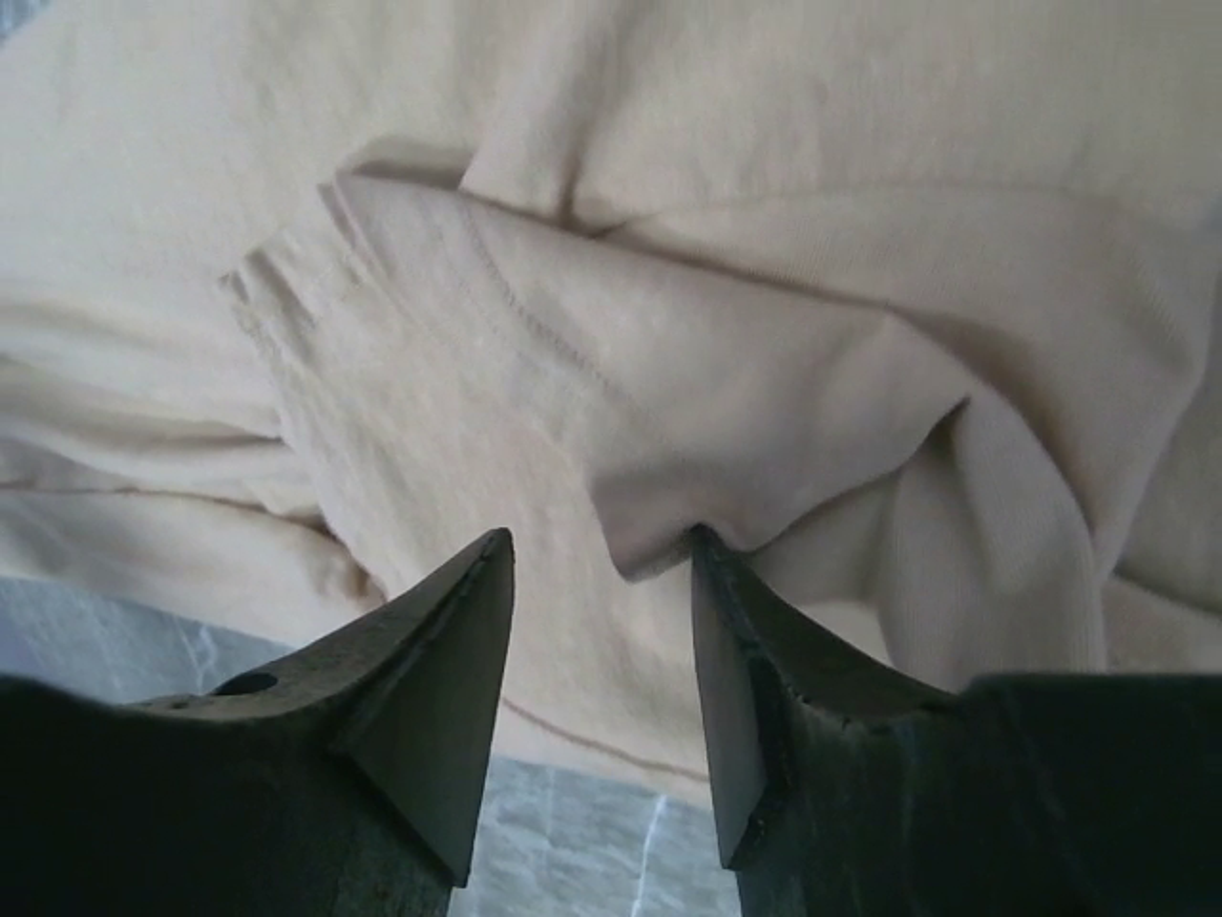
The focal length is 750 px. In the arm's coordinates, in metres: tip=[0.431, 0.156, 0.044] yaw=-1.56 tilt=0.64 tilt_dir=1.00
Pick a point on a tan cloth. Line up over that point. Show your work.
Tan cloth: pixel (842, 285)
Going straight down, the gripper lands at: (617, 530)
Error right in the image ≈ 0.033 m
Error up in the image ≈ 0.052 m
Image right, in the arm's axes = (cos(yaw), sin(yaw)) = (cos(-1.56), sin(-1.56)) = (0.011, -1.000)
Image up, in the arm's axes = (-sin(yaw), cos(yaw)) = (1.000, 0.011)
Move = error right * image right + error up * image up = 0.033 * (0.011, -1.000) + 0.052 * (1.000, 0.011) = (0.052, -0.032) m
Goal = tip + move = (0.431, 0.156) + (0.052, -0.032) = (0.483, 0.124) m
Length of the move = sqrt(0.052^2 + (-0.032)^2) = 0.061 m
Already lined up (within 0.02 m)? 0.061 >= 0.02, so no
